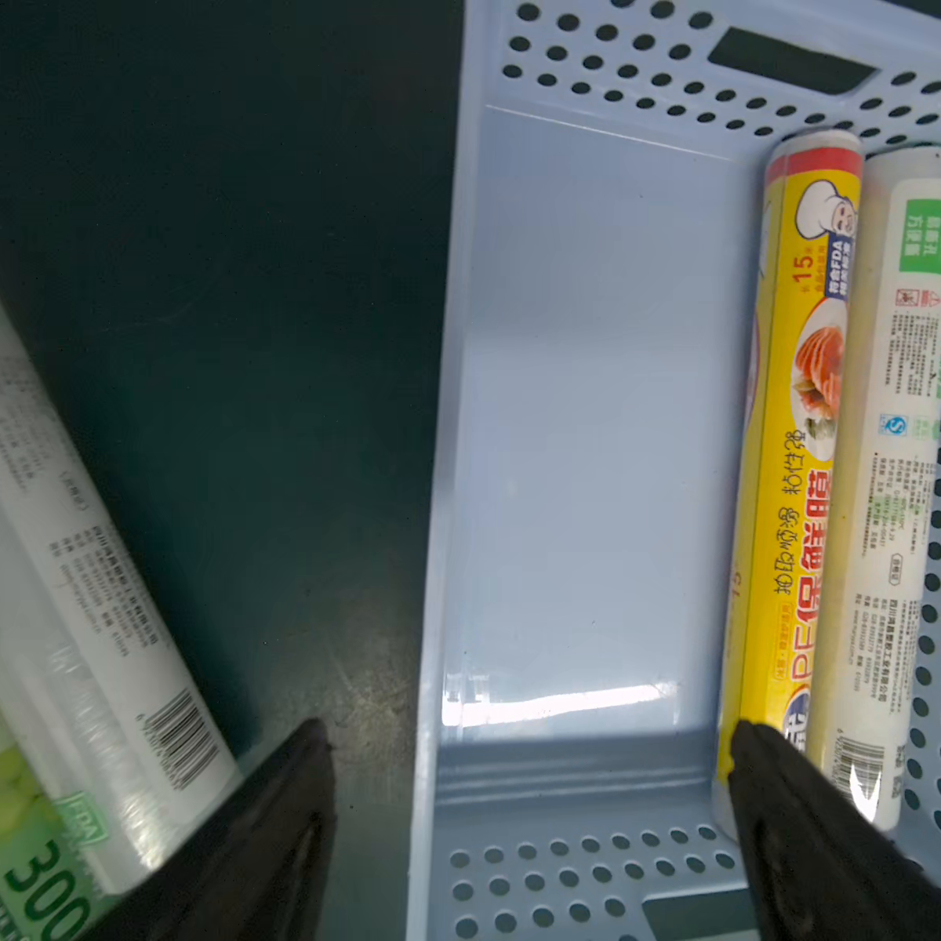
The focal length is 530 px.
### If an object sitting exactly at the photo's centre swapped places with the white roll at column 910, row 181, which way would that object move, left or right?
right

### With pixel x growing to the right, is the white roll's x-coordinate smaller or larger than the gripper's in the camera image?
larger

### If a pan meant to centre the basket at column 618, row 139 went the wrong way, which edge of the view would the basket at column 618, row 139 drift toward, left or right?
right

